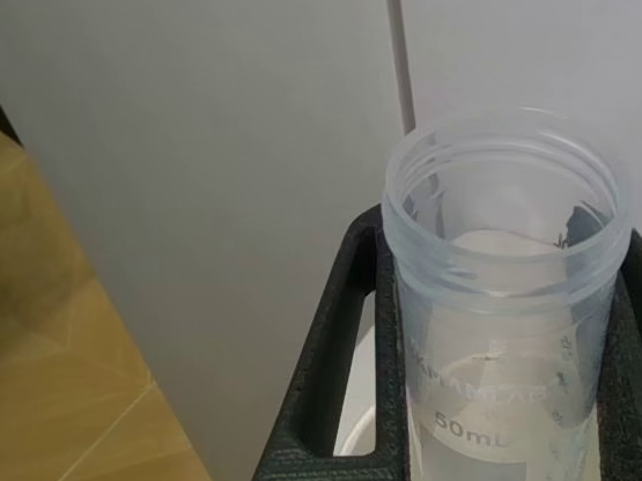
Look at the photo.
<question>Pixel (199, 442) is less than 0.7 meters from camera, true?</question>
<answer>nope</answer>
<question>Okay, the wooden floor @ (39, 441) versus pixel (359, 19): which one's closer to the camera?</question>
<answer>pixel (359, 19)</answer>
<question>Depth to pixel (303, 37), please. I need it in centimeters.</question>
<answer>35.7 centimeters</answer>
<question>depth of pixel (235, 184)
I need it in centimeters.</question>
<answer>51.1 centimeters</answer>
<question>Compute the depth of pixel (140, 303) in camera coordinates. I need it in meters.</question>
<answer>0.796 meters</answer>
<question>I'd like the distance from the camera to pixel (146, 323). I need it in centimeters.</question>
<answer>82.7 centimeters</answer>
